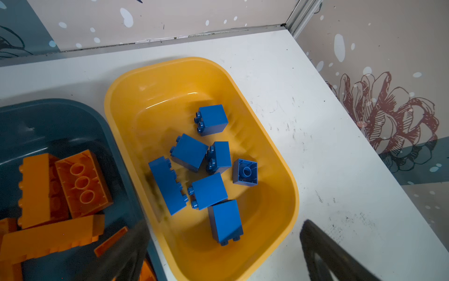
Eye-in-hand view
If someone wants to set a spoon beside the orange lego at pixel (86, 191) on the side opposite the gripper, which side, left or right, in the camera's view should they use?
Answer: Left
Listing the orange lego at pixel (86, 191) and the blue lego at pixel (187, 153) by position from left to right, someone accidentally reversed the order. Which ended up first, the orange lego at pixel (86, 191) or the blue lego at pixel (187, 153)?
Answer: The blue lego
